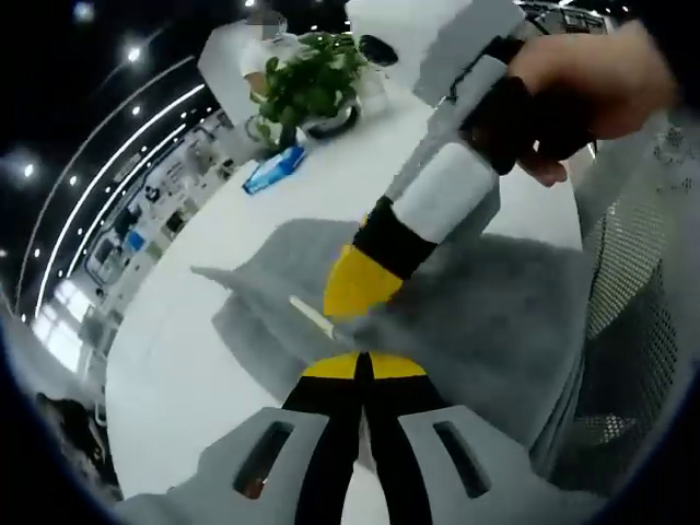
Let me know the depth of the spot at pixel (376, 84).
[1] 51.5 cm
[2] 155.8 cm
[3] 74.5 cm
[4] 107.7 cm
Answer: [1] 51.5 cm
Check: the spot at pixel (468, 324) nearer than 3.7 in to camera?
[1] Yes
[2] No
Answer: [2] No
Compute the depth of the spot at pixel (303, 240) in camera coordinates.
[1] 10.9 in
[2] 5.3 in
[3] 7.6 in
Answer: [1] 10.9 in
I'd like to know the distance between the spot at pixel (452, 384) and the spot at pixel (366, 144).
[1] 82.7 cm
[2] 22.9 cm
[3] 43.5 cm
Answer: [3] 43.5 cm
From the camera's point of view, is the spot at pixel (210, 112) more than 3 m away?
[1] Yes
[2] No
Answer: [1] Yes
